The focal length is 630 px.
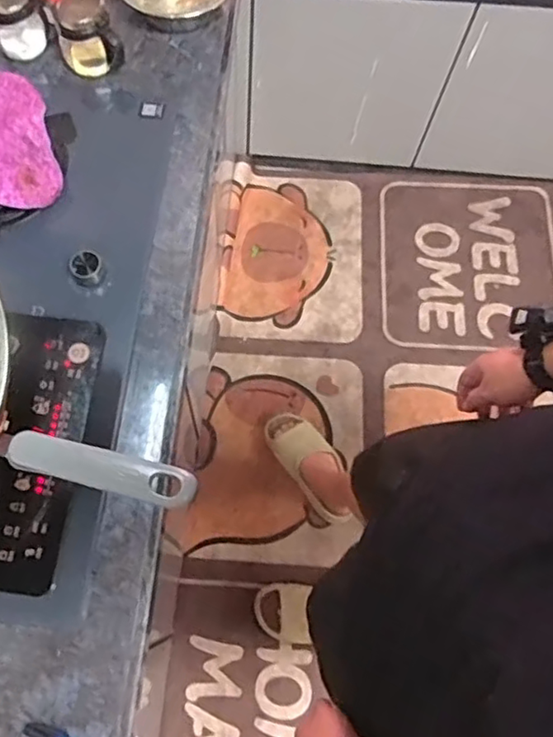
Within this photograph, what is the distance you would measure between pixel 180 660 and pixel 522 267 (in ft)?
4.334

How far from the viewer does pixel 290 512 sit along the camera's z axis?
1523 millimetres

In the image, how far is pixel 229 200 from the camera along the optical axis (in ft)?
5.565

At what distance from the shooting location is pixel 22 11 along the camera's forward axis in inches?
34.65

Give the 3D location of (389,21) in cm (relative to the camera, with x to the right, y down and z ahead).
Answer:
(23.2, -73.4, 135.5)

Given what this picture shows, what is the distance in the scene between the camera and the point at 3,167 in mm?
825

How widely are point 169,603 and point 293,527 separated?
1.103ft

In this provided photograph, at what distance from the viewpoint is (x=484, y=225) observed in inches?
71.09

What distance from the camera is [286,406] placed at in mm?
1621

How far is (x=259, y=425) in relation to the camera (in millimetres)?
1581

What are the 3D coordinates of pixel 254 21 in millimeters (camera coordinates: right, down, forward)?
(-52, -747, 1352)

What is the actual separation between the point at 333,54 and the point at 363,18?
0.388 ft

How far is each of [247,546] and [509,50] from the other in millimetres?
1251

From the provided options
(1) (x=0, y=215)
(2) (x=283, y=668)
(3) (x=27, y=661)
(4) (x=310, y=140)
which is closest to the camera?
(3) (x=27, y=661)

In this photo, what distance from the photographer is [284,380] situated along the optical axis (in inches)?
64.97

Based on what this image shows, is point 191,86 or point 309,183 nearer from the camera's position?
point 191,86

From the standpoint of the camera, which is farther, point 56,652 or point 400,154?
point 400,154

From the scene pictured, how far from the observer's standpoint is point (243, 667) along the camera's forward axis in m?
1.435

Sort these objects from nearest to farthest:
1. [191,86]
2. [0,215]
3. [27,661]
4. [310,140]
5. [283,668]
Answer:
[27,661] < [0,215] < [191,86] < [283,668] < [310,140]

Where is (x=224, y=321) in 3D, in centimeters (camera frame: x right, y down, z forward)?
(-14.5, -12.5, 167.3)

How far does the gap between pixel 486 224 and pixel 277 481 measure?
0.924 meters

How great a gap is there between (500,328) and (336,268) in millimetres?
453

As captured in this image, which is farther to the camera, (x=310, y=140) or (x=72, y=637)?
(x=310, y=140)
